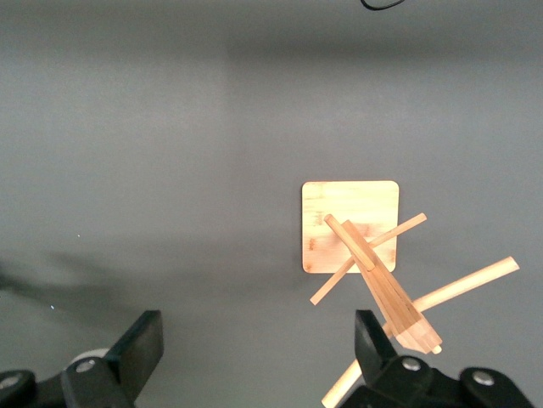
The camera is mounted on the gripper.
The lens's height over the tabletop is 0.568 m.
